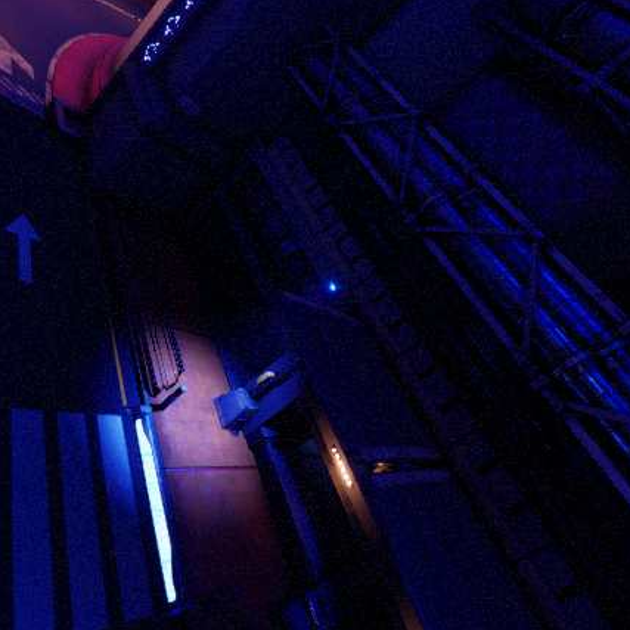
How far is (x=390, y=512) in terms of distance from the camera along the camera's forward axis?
28.1 feet

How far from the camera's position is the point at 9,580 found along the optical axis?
879 centimetres

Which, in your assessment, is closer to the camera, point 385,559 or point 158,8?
point 385,559

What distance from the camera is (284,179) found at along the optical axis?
17.6 m

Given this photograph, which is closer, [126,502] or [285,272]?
[126,502]

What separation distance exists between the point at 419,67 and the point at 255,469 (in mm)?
15755

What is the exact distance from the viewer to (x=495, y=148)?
657 inches

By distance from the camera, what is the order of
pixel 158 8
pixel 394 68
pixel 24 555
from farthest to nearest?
1. pixel 158 8
2. pixel 394 68
3. pixel 24 555

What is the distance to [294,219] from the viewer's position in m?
16.7

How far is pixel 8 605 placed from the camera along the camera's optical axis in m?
8.58

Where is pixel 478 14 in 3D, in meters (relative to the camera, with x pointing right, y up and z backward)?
(6.04, 11.20, -16.66)

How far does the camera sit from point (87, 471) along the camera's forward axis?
36.5 feet

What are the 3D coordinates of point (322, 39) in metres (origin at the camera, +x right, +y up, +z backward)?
(0.26, 10.63, -16.96)

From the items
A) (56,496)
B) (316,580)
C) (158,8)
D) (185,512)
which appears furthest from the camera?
(158,8)

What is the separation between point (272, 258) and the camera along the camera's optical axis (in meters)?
17.7

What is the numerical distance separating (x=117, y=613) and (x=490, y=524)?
26.5ft

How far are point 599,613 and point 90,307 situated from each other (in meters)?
14.2

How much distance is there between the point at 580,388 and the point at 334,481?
7.03 meters

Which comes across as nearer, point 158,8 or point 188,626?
point 188,626

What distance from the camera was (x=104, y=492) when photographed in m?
11.2

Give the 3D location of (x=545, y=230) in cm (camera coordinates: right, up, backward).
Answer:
(734, 282, -1555)

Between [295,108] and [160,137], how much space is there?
5836mm

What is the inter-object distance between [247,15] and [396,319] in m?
11.5
